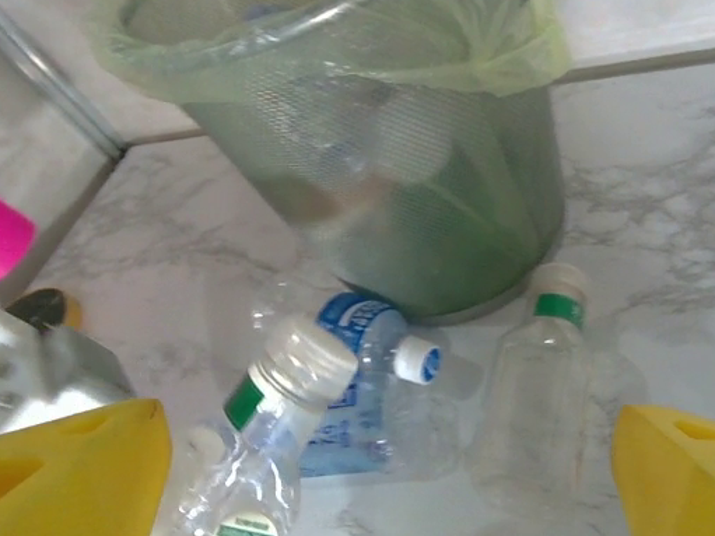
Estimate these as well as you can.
**Question:** Turn the photo upside down with a half-turn. Is the white-capped bottle at (x=525, y=452) then to the right or left of the blue-capped bottle at (x=370, y=430)?
**Answer:** left

**Question:** Suppose the white-capped bottle at (x=525, y=452) was the goal and the gripper had been traveling to the right as the camera sees it. Has it overshot or stopped short?
**Answer:** stopped short

